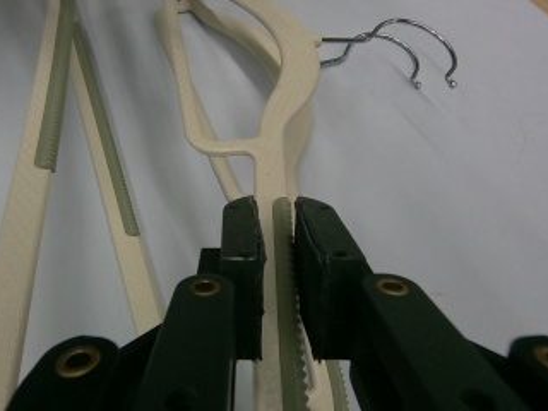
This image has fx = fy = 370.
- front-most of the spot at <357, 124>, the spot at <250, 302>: the spot at <250, 302>
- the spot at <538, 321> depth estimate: 0.18 meters
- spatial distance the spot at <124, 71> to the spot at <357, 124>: 0.14 meters
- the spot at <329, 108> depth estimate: 0.22 meters
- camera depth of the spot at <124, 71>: 0.21 meters
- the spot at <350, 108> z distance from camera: 0.22 meters
